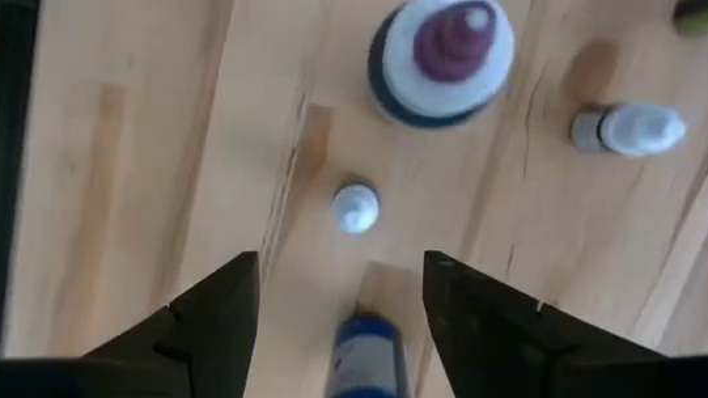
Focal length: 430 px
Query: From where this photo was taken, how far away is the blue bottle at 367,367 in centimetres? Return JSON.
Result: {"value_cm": 15.5}
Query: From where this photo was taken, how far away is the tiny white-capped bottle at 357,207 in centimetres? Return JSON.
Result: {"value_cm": 15.5}
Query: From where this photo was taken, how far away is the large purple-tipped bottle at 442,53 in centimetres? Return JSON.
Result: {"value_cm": 8.4}
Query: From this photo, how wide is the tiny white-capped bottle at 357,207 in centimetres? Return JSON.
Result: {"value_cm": 1.8}
